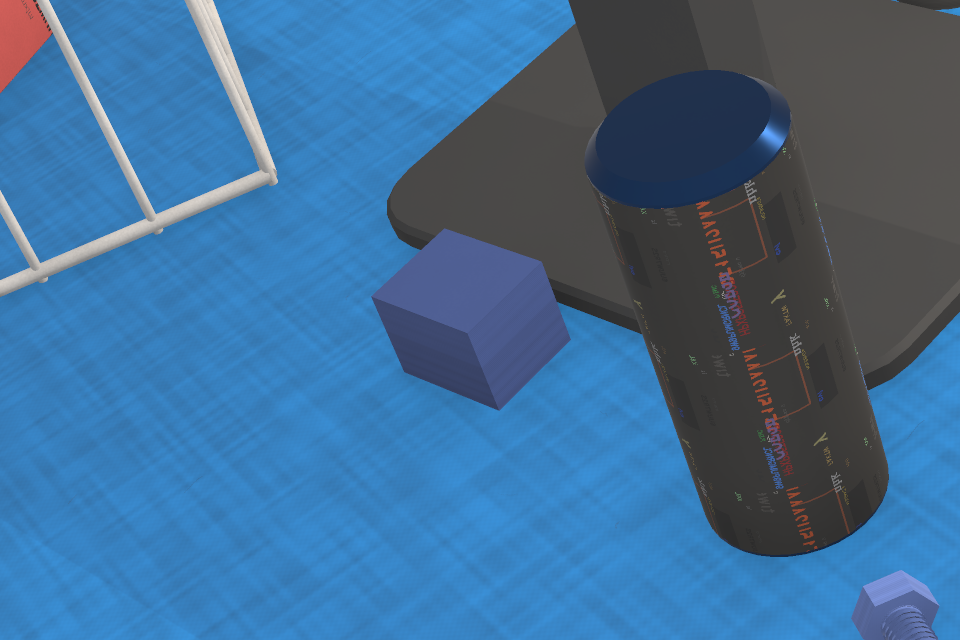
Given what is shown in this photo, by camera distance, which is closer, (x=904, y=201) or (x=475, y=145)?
(x=904, y=201)

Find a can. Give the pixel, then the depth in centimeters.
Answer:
(740,309), 58.6 centimeters

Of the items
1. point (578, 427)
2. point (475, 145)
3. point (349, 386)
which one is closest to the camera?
point (578, 427)

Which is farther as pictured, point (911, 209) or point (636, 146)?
point (911, 209)

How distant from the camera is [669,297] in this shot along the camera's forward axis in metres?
0.588

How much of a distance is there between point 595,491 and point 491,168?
0.537 feet

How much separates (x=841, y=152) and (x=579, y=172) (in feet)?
0.299

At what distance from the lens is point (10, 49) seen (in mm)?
985

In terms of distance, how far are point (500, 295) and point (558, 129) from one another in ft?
0.386

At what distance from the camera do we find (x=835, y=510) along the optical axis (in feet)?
2.078

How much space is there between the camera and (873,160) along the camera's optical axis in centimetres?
75.2

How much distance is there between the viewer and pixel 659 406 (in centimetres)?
71.0

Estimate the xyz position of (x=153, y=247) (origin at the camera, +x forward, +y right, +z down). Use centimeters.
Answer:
(86.0, -12.0, -2.7)

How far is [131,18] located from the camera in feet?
3.272

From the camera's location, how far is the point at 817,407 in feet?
2.007

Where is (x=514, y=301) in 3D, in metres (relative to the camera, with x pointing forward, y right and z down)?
(0.723, 0.011, -0.006)

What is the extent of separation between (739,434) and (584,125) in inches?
8.96

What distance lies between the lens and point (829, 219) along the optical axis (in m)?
0.737
